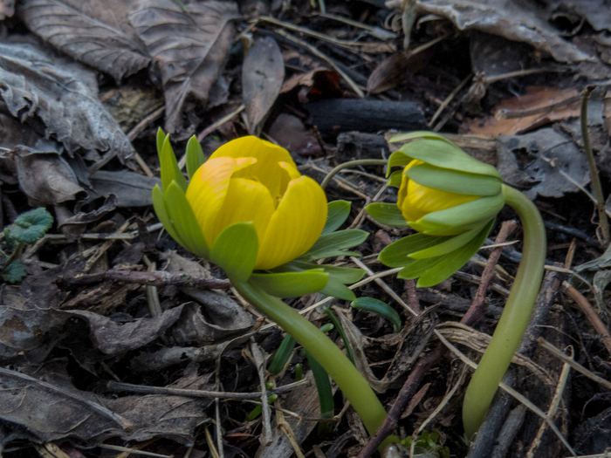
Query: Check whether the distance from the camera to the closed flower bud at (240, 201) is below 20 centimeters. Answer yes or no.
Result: yes
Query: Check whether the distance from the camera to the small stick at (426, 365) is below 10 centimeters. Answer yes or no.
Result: no
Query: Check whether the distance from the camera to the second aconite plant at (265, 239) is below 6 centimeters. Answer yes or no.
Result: no
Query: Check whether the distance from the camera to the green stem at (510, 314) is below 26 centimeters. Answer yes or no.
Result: yes
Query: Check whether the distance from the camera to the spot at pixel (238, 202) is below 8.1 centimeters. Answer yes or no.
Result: no
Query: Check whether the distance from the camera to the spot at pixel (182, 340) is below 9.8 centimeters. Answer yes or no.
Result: no
